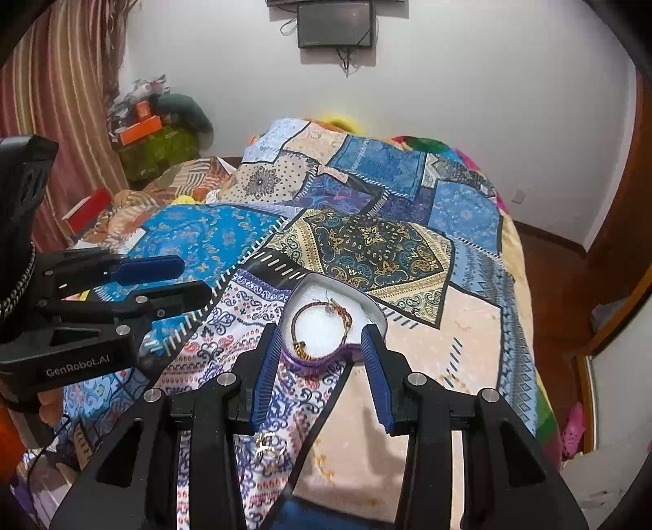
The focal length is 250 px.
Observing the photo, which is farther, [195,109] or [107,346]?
[195,109]

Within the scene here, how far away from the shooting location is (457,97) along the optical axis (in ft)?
3.143

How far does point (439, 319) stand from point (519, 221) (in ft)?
5.537

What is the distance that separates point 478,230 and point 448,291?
0.340 meters

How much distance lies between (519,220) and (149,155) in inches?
97.94

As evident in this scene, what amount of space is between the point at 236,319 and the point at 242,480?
16.8cm

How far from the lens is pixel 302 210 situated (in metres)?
0.377

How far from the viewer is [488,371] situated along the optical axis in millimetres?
216

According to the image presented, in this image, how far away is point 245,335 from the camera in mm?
241

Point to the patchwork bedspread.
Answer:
[366,240]

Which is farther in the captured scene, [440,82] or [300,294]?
[440,82]

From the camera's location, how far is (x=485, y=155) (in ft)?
3.698

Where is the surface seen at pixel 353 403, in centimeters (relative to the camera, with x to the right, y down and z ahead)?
(3.1, 11.7, 19.6)

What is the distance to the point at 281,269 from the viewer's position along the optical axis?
0.981ft

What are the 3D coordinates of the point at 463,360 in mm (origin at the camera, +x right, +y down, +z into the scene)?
(159, 99, 228)

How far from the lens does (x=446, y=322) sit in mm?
264

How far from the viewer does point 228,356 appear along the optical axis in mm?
223

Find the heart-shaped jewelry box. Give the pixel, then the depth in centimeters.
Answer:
[369,314], 23.7 centimeters

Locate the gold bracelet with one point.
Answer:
[322, 325]

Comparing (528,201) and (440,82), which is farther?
(528,201)
